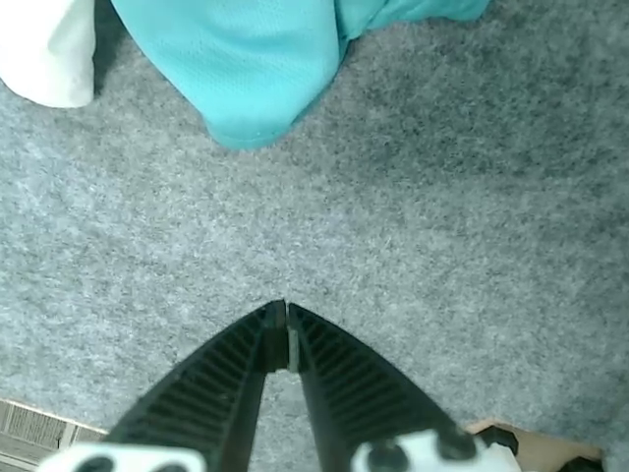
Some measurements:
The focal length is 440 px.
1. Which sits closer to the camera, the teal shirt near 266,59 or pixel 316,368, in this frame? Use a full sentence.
Of the teal shirt near 266,59 and pixel 316,368, nearest the camera position is pixel 316,368.
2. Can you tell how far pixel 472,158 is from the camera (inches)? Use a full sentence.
Along the camera's viewing axis, pixel 472,158 is 7 inches out.
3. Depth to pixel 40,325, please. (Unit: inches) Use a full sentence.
The range from the camera to pixel 40,325 is 8 inches.
